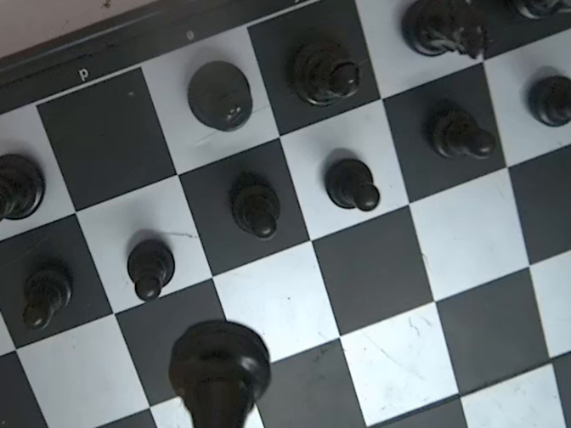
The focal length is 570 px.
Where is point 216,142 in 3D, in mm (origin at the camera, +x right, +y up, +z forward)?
(-24, 23, 186)

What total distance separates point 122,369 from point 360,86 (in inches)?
4.81

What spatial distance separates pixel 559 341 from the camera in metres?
0.228

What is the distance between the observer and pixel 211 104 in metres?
0.178

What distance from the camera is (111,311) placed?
19.4 centimetres

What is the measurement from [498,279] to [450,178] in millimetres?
40

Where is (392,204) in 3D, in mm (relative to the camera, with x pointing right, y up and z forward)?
(35, 4, 202)

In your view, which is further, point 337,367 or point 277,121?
point 337,367

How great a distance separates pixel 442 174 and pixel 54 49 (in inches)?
5.25

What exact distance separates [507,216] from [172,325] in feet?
0.401

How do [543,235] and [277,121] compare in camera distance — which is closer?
[277,121]

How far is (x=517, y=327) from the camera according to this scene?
0.732 feet

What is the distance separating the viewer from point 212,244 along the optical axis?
0.636ft

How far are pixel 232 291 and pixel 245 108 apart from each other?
60 mm

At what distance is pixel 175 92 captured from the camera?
17.9cm

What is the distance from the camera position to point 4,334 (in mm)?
189

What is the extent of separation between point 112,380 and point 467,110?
0.150m

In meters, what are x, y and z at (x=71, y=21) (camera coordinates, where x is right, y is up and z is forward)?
(-0.075, 0.063, 0.187)

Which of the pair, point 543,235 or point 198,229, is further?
point 543,235

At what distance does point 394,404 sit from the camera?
222 mm

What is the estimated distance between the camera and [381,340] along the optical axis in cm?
21.4
